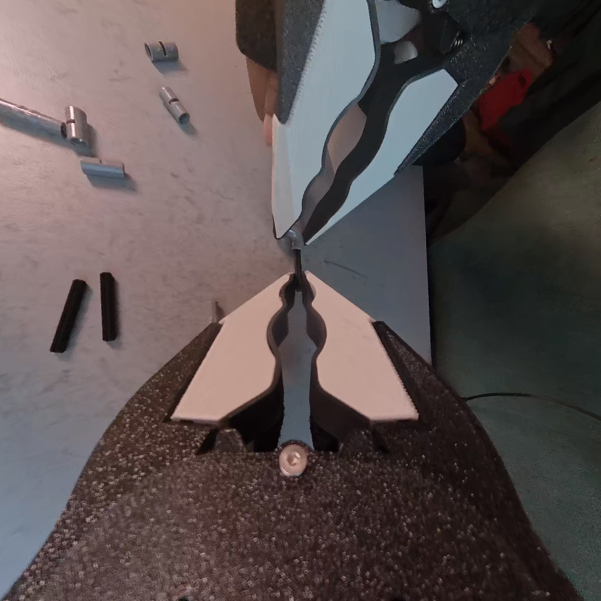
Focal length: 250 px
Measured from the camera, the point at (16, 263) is ten centimetres away.
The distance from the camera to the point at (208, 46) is sixteen centimetres.
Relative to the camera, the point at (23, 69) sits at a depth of twelve centimetres.
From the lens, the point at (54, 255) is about eleven centimetres away.
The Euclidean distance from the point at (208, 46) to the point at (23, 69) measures ten centimetres.
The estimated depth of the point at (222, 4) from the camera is eighteen centimetres.
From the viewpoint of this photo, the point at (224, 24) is seventeen centimetres away.
